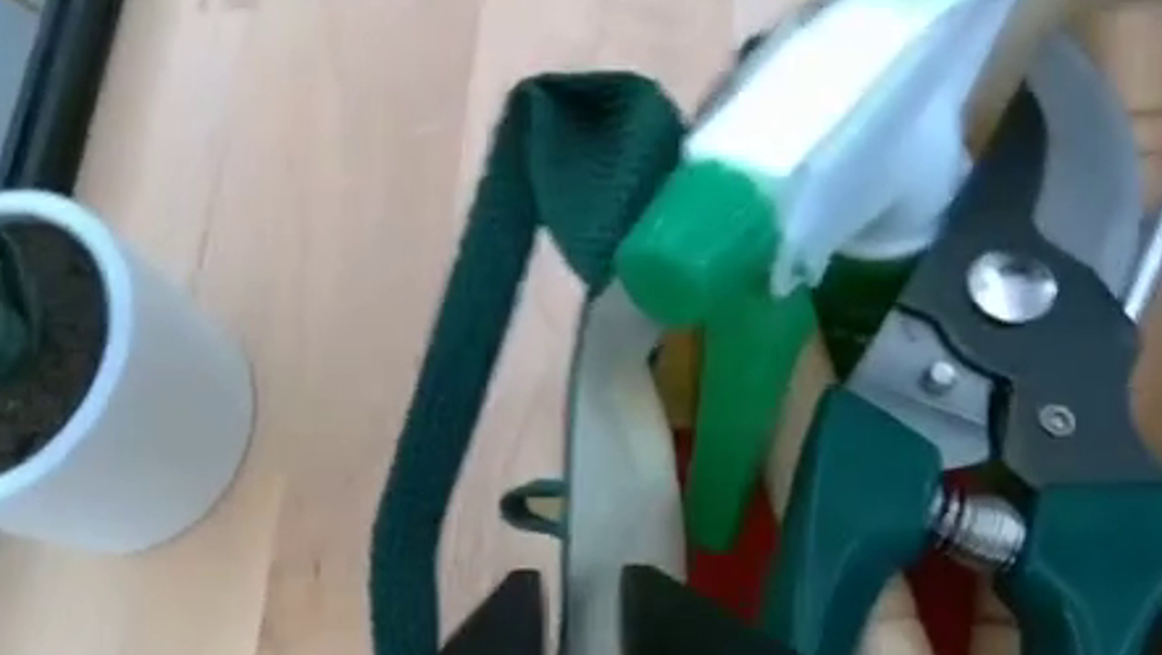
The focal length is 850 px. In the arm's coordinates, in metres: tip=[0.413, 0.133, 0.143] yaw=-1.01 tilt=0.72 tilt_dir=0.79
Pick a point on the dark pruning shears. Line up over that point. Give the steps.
Dark pruning shears: pixel (1010, 493)
Where the gripper would land: (575, 603)
Error right in the image ~ 0.060 m
Error up in the image ~ 0.015 m
Image right, in the arm's axes = (cos(yaw), sin(yaw)) = (cos(-1.01), sin(-1.01)) = (0.532, -0.847)
Image up, in the arm's axes = (-sin(yaw), cos(yaw)) = (0.847, 0.532)
Move = error right * image right + error up * image up = 0.060 * (0.532, -0.847) + 0.015 * (0.847, 0.532) = (0.045, -0.043) m
New position = tip + move = (0.413, 0.133) + (0.045, -0.043) = (0.458, 0.090) m
Distance to move = sqrt(0.045**2 + (-0.043)**2) = 0.062 m
Lined up to begin with (within 0.02 m)? 0.062 >= 0.02, so no
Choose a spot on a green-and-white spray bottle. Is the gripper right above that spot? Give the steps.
Green-and-white spray bottle: pixel (805, 124)
Where the gripper would land: (575, 603)
Error right in the image ~ 0.030 m
Error up in the image ~ 0.045 m
Image right, in the arm's axes = (cos(yaw), sin(yaw)) = (cos(-1.01), sin(-1.01)) = (0.532, -0.847)
Image up, in the arm's axes = (-sin(yaw), cos(yaw)) = (0.847, 0.532)
Move = error right * image right + error up * image up = 0.030 * (0.532, -0.847) + 0.045 * (0.847, 0.532) = (0.054, -0.001) m
New position = tip + move = (0.413, 0.133) + (0.054, -0.001) = (0.467, 0.132) m
Distance to move = sqrt(0.054**2 + (-0.001)**2) = 0.054 m
Lined up (within 0.02 m)? 0.054 >= 0.02, so no
